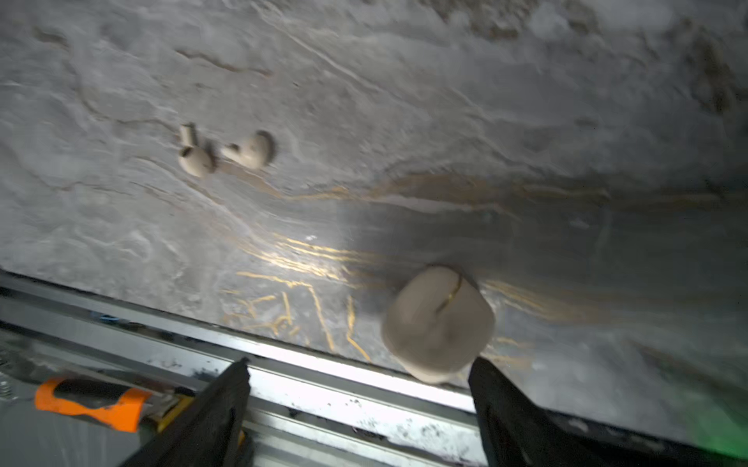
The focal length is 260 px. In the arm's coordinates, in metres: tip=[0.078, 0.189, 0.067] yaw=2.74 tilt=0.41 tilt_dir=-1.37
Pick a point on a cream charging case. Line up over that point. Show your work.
Cream charging case: at (438, 323)
Going straight down, the gripper lands at: (382, 304)
Offset right in the image ≈ 0.030 m
Offset up in the image ≈ 0.004 m
Image right, in the arm's axes = (cos(yaw), sin(yaw)) = (cos(2.74), sin(2.74)) = (-0.920, 0.391)
Image up, in the arm's axes = (-sin(yaw), cos(yaw)) = (-0.391, -0.920)
Move = offset right × image right + offset up × image up = 0.030 × (-0.920, 0.391) + 0.004 × (-0.391, -0.920) = (-0.029, 0.008) m
New position = tip + move = (0.078, 0.189) + (-0.029, 0.008) = (0.049, 0.197) m
Length of the move = √((-0.029)² + 0.008²) = 0.030 m
Lined up before moving (within 0.02 m)? 0.030 ≥ 0.02, so no
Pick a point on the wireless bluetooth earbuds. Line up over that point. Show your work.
Wireless bluetooth earbuds: at (196, 155)
Going straight down, the gripper lands at: (382, 304)
Offset right in the image ≈ -0.107 m
Offset up in the image ≈ 0.080 m
Image right, in the arm's axes = (cos(yaw), sin(yaw)) = (cos(2.74), sin(2.74)) = (-0.920, 0.391)
Image up, in the arm's axes = (-sin(yaw), cos(yaw)) = (-0.391, -0.920)
Move = offset right × image right + offset up × image up = -0.107 × (-0.920, 0.391) + 0.080 × (-0.391, -0.920) = (0.067, -0.115) m
New position = tip + move = (0.078, 0.189) + (0.067, -0.115) = (0.145, 0.074) m
Length of the move = √(0.067² + (-0.115)²) = 0.133 m
Lined up before moving (within 0.02 m)? 0.133 ≥ 0.02, so no
